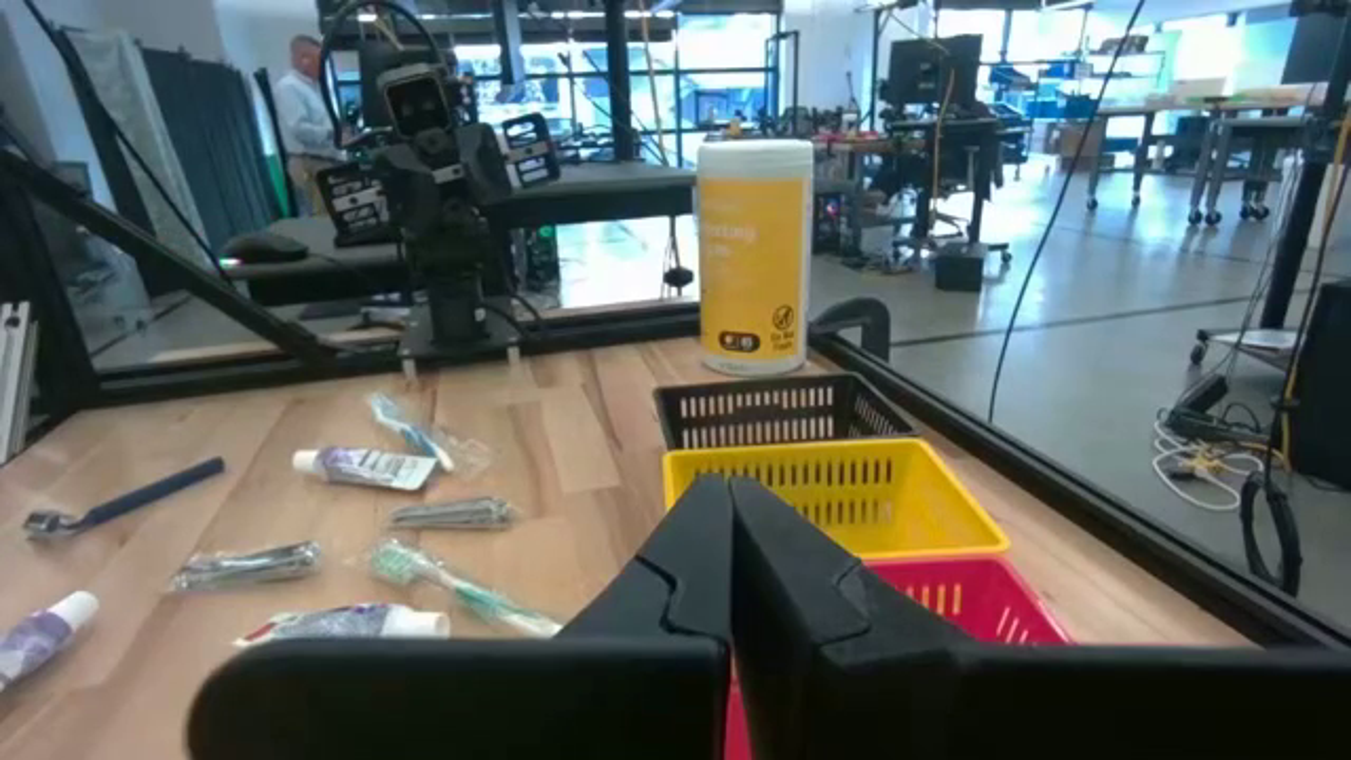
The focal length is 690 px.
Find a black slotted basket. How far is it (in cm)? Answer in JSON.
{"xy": [824, 408], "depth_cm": 51.9}
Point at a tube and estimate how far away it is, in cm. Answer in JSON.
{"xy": [345, 465], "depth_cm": 48.4}
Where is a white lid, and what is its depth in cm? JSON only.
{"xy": [77, 609], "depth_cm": 34.5}
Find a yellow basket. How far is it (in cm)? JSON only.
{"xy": [874, 488], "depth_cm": 40.5}
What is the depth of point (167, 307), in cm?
362.3
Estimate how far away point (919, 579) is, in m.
0.29
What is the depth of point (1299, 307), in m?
2.97
